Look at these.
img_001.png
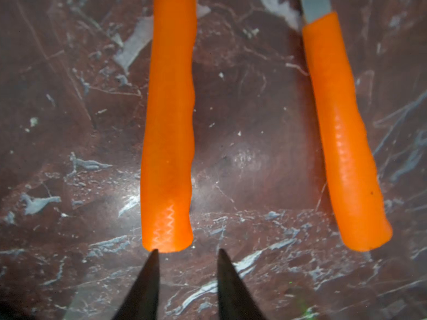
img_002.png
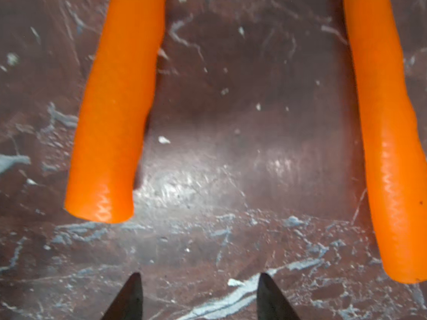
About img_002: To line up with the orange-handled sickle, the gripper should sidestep left.
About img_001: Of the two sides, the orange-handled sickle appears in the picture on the right.
